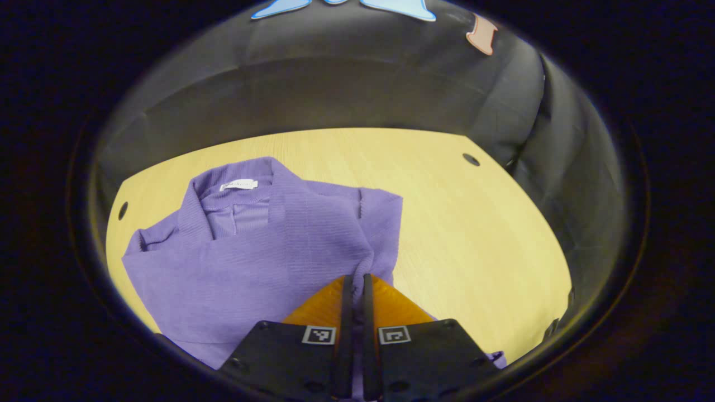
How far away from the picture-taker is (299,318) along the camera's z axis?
0.250 feet

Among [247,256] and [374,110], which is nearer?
[247,256]

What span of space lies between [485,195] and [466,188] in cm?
6.0

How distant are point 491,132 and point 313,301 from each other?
778 mm

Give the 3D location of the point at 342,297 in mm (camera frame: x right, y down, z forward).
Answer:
(-10, 70, 103)

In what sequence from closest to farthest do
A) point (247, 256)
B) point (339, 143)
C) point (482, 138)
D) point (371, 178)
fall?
point (247, 256) → point (371, 178) → point (339, 143) → point (482, 138)

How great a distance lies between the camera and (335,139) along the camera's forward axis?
1.110 feet

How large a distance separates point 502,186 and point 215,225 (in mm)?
589

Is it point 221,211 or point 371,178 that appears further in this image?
point 371,178

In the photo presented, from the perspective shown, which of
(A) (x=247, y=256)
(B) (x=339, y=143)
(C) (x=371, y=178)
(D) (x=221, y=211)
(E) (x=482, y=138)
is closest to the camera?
(A) (x=247, y=256)

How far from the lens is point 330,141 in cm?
33.1

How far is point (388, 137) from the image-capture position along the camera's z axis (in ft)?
1.255

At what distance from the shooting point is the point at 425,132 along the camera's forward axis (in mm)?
451

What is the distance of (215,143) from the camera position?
289 millimetres

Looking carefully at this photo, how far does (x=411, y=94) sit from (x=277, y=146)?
1.138ft

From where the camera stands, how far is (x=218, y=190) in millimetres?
198

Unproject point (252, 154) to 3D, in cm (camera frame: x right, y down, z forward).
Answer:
(-19.5, -10.6, 27.8)

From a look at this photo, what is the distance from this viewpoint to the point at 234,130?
29.0cm

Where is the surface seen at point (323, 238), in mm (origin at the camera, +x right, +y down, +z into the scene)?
(-32, 36, 163)

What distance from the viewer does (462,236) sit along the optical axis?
0.733 ft

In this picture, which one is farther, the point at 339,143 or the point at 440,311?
the point at 339,143

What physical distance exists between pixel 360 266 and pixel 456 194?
0.242 meters

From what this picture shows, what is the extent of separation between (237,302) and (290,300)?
5.4cm
